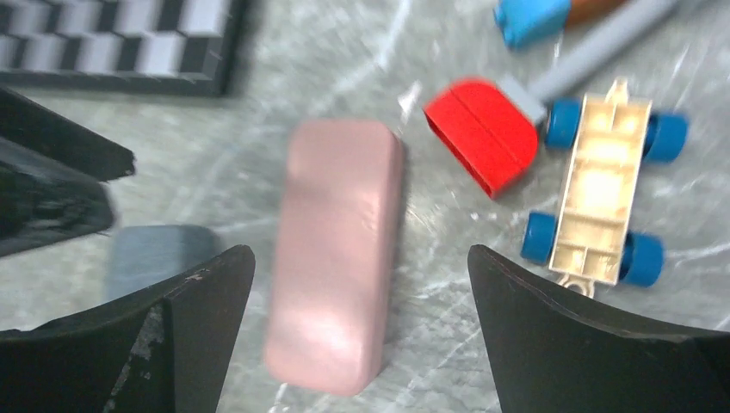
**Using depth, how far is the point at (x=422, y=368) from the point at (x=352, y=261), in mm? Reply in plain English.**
The distance separating the point at (x=422, y=368) and the point at (x=352, y=261) is roughly 79mm.

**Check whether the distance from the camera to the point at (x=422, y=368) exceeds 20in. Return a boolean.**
False

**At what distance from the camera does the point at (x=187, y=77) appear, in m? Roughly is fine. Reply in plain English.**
Measured from the camera, the point at (x=187, y=77) is 0.29m away.

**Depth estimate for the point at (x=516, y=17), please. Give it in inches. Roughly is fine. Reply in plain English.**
From where the picture was taken, the point at (x=516, y=17) is about 9in away.

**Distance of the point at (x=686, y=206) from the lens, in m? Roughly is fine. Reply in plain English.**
Measured from the camera, the point at (x=686, y=206) is 0.20m away.

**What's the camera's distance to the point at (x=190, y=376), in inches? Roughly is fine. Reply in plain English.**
In camera coordinates, the point at (x=190, y=376) has a depth of 4in.

